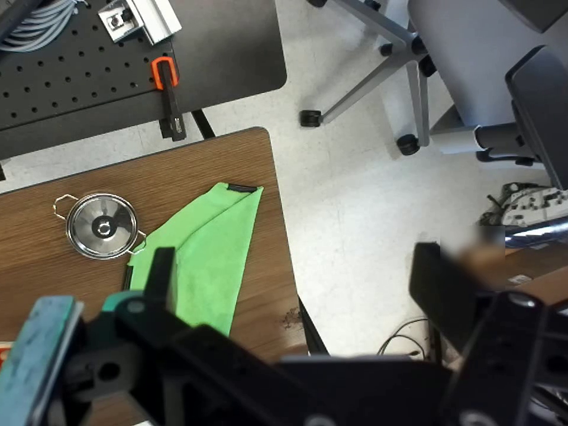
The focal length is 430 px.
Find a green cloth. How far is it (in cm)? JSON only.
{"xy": [207, 229], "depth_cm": 69.0}
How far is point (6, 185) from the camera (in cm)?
120.5
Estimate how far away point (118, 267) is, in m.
0.681
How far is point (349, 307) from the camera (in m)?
1.595
